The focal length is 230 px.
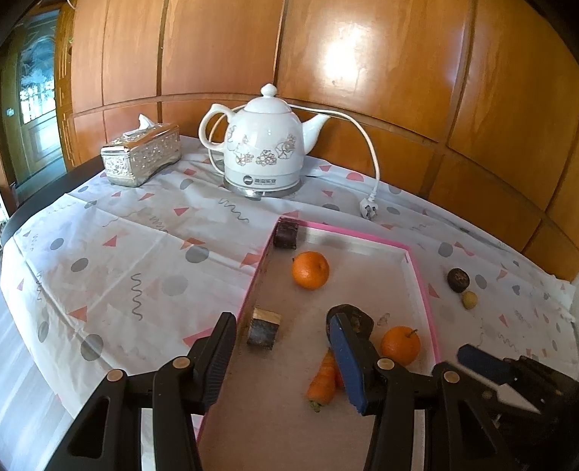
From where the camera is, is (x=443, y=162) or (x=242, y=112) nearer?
(x=242, y=112)

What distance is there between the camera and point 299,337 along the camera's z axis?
0.655 ft

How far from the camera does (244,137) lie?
35.1 centimetres

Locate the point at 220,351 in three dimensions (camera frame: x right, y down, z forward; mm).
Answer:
(-28, 47, 84)

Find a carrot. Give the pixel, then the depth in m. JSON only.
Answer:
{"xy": [322, 383], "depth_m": 0.151}

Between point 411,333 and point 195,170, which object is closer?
point 411,333

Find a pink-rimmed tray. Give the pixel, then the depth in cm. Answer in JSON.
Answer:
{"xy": [360, 270], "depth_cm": 28.3}

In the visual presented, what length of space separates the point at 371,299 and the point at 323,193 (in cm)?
24.8

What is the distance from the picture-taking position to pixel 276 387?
158 mm

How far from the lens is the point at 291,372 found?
17.1 cm

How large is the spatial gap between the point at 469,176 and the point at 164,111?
833mm

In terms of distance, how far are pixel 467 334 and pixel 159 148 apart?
2.136ft

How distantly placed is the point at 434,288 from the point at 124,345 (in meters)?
0.384

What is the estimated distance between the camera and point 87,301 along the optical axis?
0.185 metres

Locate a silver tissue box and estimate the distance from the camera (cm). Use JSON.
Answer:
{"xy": [142, 155], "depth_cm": 39.2}

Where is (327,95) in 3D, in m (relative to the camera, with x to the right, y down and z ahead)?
(0.082, -0.300, 0.428)

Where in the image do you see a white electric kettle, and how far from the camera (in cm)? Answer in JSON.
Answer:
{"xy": [263, 155], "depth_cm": 35.8}

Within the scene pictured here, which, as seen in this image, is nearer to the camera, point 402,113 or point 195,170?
point 402,113

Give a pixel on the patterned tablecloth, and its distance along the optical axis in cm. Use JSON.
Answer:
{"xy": [132, 257], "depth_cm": 25.3}

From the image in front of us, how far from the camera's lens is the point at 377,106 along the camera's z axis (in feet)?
1.334

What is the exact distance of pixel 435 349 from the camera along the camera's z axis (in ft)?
0.558

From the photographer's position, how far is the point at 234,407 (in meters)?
0.139
